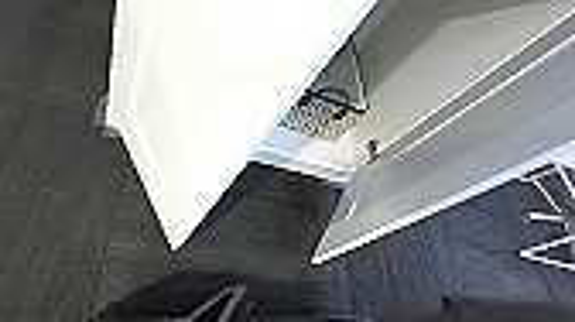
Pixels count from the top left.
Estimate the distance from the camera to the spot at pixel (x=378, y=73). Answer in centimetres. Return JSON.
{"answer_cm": 110.7}
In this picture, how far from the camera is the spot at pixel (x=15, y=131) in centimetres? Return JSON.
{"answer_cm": 70.0}
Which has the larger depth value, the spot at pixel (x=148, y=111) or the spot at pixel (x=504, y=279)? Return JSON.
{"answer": "spot at pixel (x=504, y=279)"}
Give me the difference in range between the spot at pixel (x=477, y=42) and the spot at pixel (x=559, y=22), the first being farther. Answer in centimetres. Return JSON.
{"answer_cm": 16.6}
